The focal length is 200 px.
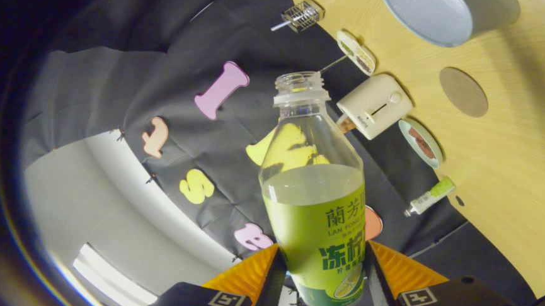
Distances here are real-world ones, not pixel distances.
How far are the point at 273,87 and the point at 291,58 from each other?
0.499 feet

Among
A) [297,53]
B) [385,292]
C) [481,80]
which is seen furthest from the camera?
[297,53]

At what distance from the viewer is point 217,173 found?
3.266 feet

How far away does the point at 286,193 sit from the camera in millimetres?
96

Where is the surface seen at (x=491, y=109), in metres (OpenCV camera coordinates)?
(0.340, -0.089, 0.170)

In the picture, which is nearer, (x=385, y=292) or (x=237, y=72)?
(x=385, y=292)

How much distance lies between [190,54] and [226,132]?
497 millimetres

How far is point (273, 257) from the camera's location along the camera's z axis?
0.376ft

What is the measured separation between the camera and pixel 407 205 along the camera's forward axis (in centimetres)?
78.4

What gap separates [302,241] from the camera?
97 millimetres

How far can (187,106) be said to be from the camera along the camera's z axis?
0.92 m

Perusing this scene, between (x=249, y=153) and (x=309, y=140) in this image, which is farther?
(x=249, y=153)

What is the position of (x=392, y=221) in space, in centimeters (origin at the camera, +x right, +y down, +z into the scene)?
(58.2, 40.1, 83.1)

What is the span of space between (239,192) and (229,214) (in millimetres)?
193

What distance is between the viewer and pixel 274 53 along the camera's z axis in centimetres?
73.2

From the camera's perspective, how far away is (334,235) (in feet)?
0.30

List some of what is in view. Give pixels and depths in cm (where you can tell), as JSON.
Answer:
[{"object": "small cream toaster", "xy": [372, 105], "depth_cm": 43.7}, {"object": "grey cup", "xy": [442, 3]}, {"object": "little plate", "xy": [421, 143]}, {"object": "small tube", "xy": [431, 195], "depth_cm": 51.4}, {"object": "round brown coaster", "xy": [463, 90], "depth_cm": 22.1}, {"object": "juice bottle", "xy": [316, 205], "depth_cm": 9.0}]

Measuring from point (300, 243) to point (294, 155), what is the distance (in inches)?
2.14
